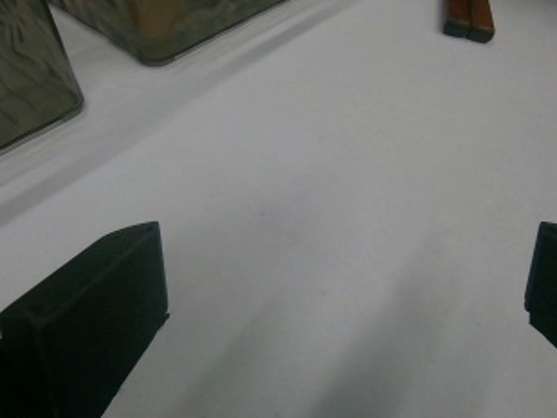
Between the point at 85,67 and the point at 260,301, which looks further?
the point at 85,67

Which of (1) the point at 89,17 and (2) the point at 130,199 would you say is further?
(1) the point at 89,17

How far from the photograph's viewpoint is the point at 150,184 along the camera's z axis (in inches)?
6.44

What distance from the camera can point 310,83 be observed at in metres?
0.21

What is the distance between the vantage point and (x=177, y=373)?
4.82 inches

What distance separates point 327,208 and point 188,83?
99 millimetres

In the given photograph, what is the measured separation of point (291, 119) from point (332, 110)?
2.3 cm

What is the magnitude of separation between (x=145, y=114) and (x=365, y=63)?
12.5cm

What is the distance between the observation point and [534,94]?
223 mm

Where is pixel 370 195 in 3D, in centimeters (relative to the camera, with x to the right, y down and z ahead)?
(4.0, -0.6, 16.8)

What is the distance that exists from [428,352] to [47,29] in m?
0.18

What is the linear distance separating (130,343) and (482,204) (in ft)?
0.51

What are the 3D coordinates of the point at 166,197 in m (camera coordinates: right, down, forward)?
(-0.044, -0.005, 0.160)

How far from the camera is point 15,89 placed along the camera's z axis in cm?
15.5

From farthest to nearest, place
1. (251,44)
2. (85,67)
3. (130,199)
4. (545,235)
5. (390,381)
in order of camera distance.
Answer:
1. (251,44)
2. (85,67)
3. (130,199)
4. (390,381)
5. (545,235)

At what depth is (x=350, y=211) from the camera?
6.40 inches

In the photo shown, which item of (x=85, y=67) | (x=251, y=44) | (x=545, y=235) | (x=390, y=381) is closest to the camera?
(x=545, y=235)

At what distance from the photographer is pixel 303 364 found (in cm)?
12.6

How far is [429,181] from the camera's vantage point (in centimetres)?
17.6

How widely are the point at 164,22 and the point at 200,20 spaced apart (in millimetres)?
23

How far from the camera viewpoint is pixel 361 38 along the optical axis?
0.24m

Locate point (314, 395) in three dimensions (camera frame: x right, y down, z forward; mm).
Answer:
(11, 58, 120)

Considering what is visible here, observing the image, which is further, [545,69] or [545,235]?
[545,69]
